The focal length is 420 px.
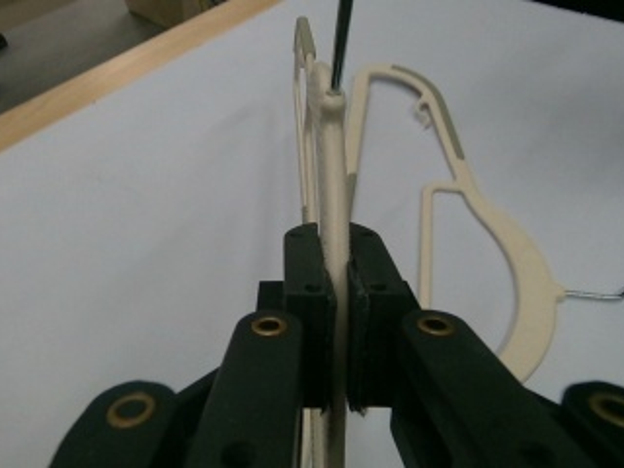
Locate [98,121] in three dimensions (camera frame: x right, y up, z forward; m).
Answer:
(-0.186, 0.097, 0.355)

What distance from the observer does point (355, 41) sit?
416mm

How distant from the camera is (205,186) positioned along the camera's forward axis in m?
0.302

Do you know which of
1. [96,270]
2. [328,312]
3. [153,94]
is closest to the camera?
[328,312]

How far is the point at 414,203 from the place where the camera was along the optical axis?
0.931ft

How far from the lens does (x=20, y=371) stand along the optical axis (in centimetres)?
21.9

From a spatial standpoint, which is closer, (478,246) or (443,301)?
(443,301)

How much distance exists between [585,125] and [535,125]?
0.115ft

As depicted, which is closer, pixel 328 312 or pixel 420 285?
pixel 328 312

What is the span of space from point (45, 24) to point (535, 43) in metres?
2.121

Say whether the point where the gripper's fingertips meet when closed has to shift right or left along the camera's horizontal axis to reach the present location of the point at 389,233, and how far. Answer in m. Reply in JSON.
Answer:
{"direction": "right", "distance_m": 0.046}

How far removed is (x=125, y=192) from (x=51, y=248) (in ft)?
0.207

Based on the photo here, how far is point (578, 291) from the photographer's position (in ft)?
0.787

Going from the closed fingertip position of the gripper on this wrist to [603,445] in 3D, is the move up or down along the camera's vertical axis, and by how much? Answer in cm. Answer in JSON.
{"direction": "down", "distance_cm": 1.8}

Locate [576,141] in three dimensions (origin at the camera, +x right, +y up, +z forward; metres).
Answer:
(0.189, 0.067, 0.315)

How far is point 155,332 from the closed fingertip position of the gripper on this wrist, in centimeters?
15.6

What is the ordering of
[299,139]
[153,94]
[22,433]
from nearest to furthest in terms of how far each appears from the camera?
[22,433]
[299,139]
[153,94]

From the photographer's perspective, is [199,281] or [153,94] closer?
[199,281]

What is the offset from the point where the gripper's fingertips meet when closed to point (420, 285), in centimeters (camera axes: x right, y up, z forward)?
(5.8, -2.2, 13.0)

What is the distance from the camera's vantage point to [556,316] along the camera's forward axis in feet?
0.757

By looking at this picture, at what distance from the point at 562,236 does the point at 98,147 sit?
1.114ft

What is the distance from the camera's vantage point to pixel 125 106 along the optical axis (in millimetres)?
367

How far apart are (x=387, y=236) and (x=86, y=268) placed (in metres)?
0.191

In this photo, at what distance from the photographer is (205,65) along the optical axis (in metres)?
0.403

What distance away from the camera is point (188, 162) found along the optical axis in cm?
31.8

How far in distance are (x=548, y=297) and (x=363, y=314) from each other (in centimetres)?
19.8

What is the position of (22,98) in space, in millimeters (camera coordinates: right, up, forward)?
(-1048, 491, 1457)
